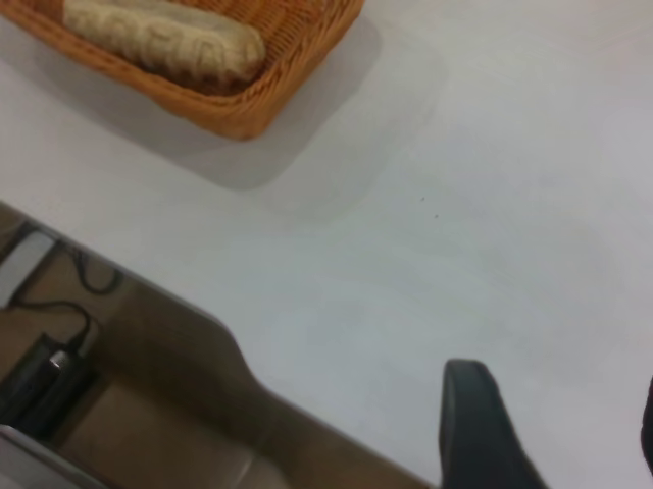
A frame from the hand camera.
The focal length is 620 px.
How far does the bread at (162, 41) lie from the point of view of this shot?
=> It's 16.3 inches away.
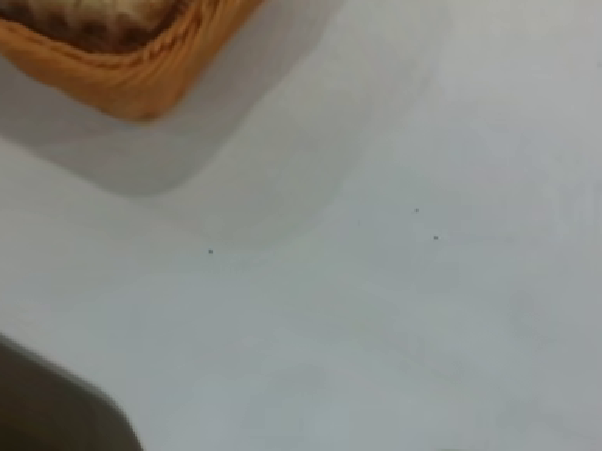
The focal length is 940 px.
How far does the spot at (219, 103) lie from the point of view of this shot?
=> It's 18.9 inches away.
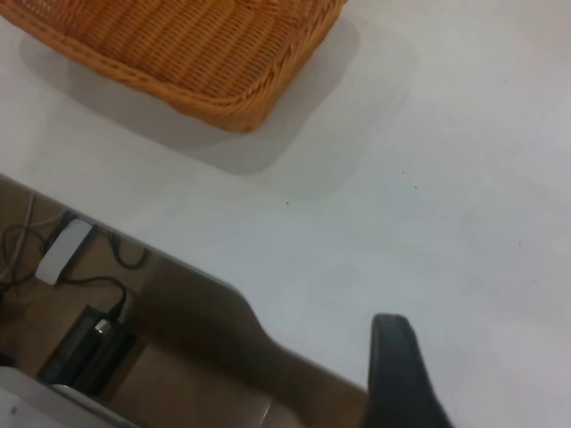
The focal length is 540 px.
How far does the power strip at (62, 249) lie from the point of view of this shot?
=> It's 48.4 inches away.
